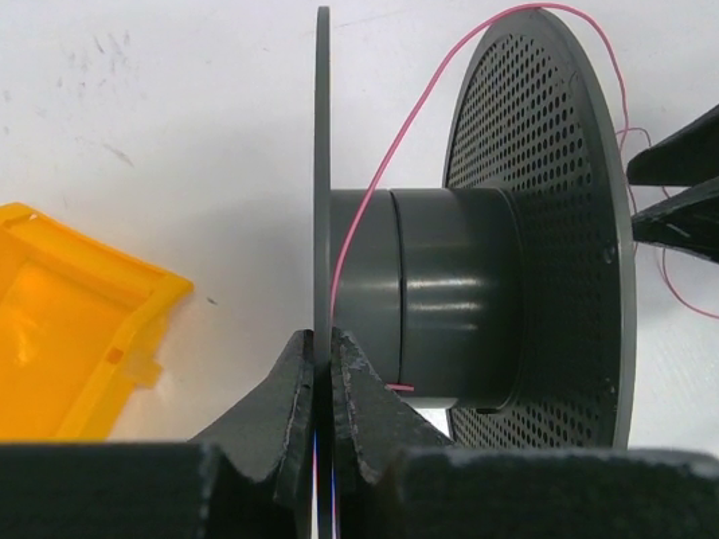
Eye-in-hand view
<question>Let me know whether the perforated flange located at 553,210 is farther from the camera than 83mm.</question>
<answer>Yes.</answer>
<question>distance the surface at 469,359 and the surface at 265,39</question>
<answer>Approx. 320mm.</answer>
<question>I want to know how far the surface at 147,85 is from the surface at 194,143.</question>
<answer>Approx. 57mm.</answer>
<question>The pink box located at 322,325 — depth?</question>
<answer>No pink box in view, so I can't say.</answer>
